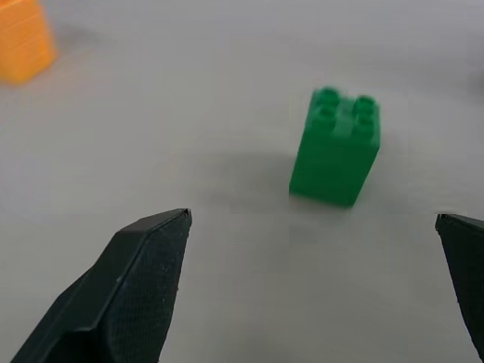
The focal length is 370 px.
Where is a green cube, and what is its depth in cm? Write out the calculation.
Pixel: (335, 147)
Edge pixels: (325, 202), (351, 97)
Apparent span = √((351 − 325)² + (202 − 97)²) = 108 px
Actual span ≈ 4.6 cm
Distance = focal length × actual span / apparent span = 370 × 4.6 / 108 = 15.8 cm
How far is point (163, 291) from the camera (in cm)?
7.8
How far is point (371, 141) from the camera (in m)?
0.139
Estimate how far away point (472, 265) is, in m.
0.082
